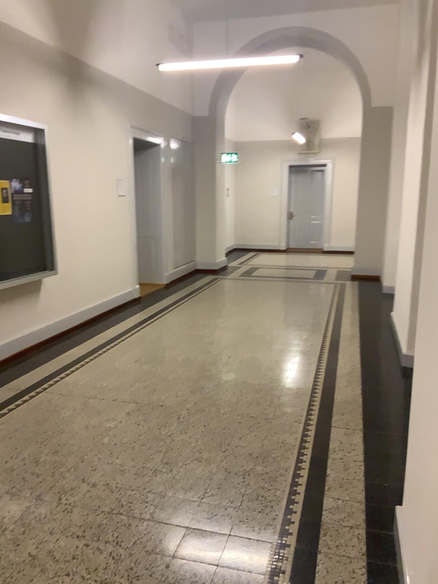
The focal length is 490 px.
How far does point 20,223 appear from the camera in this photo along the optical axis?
4.45 meters

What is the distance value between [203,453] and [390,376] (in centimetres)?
192

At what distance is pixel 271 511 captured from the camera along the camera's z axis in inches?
92.5

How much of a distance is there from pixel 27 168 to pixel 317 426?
11.1 feet

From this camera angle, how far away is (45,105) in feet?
15.6

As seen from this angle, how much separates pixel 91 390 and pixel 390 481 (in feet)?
7.48

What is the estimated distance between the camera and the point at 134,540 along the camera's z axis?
7.04 ft

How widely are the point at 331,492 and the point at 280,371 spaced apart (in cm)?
171

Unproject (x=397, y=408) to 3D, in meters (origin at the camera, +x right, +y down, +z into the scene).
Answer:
(1.27, 0.87, 3.44)

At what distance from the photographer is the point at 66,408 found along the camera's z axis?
348cm

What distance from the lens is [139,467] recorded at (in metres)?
2.73

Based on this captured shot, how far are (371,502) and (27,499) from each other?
5.68 ft

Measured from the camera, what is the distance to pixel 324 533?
7.19ft

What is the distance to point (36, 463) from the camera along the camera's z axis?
278 centimetres

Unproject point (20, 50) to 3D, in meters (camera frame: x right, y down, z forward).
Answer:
(-1.79, -2.13, 4.39)

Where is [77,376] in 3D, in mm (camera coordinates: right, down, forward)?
(-1176, 760, 4066)

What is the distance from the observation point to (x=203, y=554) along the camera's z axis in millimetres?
2064

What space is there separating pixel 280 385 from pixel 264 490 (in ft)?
4.68
